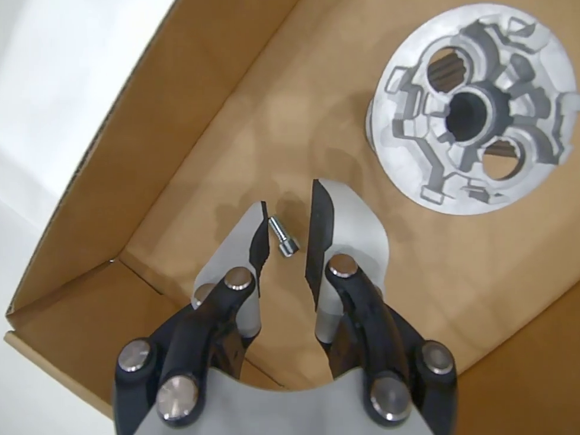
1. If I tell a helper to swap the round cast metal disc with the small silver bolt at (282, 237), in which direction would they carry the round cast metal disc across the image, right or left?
left
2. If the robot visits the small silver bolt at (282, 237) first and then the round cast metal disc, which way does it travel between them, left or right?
right
